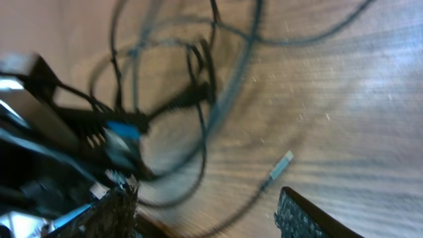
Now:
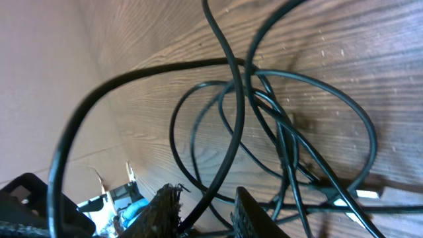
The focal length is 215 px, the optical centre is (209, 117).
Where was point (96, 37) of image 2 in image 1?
[72, 16]
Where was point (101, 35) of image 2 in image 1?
[79, 15]
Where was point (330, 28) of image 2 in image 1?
[295, 22]
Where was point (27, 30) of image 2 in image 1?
out of view
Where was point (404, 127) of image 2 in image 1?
[338, 99]
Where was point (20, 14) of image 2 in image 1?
out of view
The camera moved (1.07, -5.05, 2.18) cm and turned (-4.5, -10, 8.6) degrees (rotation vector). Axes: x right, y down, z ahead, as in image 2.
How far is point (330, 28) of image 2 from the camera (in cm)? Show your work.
Same point in image 1: (295, 22)
Lens distortion: small
With the camera's turn undone = (295, 22) rotated by (4.5, 10, -8.6) degrees = (328, -25)
Shift in y = -25 - 28 = -53 px
Pixels from centre = -25 - 117 = -142 px
Depth = (focal length * move down - pixels from centre * move ahead) / shift = (215 * (-5.05) - (-142) * 2.18) / (-53) = (-1085.75 - (-309.56)) / (-53) = -776.19 / (-53) = 14.6 cm
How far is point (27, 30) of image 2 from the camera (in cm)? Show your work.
Same point in image 1: out of view, so can't triangulate
Depth ~ 64.3 cm
